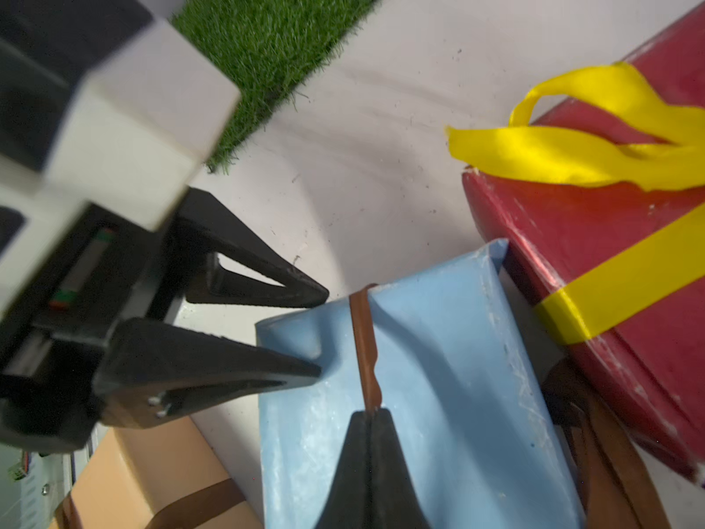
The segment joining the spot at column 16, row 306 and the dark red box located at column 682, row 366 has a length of 207 millimetres.
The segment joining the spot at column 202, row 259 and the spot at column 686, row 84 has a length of 213 millimetres.
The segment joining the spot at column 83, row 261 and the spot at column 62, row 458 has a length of 380 millimetres.
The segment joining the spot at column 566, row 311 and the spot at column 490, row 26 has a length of 231 millimetres.
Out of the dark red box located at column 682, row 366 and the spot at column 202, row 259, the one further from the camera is the spot at column 202, row 259.
